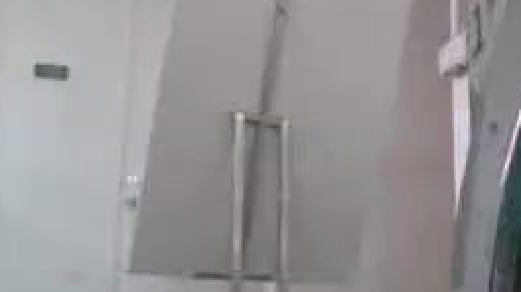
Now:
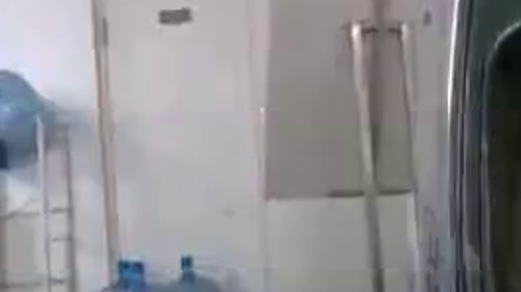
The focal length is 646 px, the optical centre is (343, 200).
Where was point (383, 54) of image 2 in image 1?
[262, 146]
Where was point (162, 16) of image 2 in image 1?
[38, 69]
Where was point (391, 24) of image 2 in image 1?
[272, 120]
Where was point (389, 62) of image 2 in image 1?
[266, 154]
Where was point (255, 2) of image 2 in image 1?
[137, 70]
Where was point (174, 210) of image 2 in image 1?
[19, 271]
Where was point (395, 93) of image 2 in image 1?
[272, 183]
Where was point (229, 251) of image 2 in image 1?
out of view
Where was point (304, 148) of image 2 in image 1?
[176, 226]
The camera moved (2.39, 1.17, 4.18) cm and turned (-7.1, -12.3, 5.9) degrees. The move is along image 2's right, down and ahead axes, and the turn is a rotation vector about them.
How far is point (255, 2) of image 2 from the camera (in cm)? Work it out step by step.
Same point in image 1: (137, 70)
Lens distortion: small
Without the rotation = (137, 70) rotated by (7.1, 12.3, -5.9) degrees = (262, 7)
Parallax in x = 262 - 255 = 7 px, too small to triangulate
Depth ~ 317.0 cm
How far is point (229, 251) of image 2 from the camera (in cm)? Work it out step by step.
Same point in image 1: out of view, so can't triangulate
Depth ~ 314.5 cm
